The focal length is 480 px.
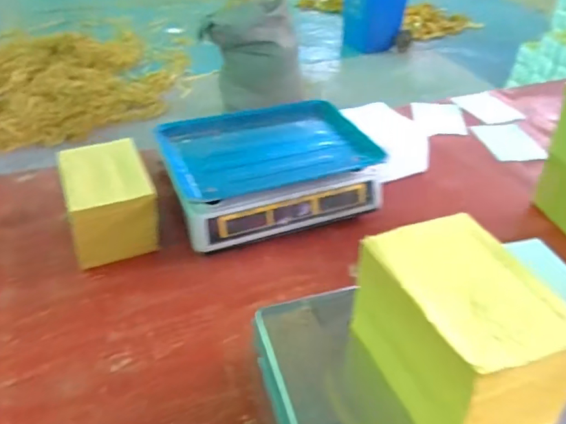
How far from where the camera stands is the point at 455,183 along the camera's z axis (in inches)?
35.03

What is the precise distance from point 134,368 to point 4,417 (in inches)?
5.57

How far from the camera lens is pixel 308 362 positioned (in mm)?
457

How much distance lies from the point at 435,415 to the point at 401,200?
49.4cm

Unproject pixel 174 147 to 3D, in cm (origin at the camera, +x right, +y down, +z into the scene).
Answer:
(-17.6, -10.5, 78.6)

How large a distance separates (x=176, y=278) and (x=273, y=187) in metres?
0.198

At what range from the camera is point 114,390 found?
0.555 m

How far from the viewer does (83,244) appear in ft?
2.220

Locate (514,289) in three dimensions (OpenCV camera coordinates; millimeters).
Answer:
(192, 65, 401)

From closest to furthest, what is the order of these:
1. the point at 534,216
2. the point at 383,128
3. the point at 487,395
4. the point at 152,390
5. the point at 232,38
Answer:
the point at 487,395 < the point at 152,390 < the point at 534,216 < the point at 383,128 < the point at 232,38

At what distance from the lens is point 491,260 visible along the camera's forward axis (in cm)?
43.0

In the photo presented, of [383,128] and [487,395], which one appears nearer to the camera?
[487,395]

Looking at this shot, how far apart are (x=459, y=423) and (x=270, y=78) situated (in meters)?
2.435

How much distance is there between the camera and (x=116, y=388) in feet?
1.829

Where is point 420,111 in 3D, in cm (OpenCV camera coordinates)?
(31.8, -23.3, 112.0)

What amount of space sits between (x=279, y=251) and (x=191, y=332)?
0.611 ft

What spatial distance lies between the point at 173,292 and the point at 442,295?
1.329ft

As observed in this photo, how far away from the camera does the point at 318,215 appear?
0.750 metres

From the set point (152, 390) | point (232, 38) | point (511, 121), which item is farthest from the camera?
point (232, 38)

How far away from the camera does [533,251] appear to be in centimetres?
74.5

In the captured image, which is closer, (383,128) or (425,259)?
(425,259)

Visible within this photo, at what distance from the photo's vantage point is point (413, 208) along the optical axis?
821mm

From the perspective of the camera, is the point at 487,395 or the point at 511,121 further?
the point at 511,121
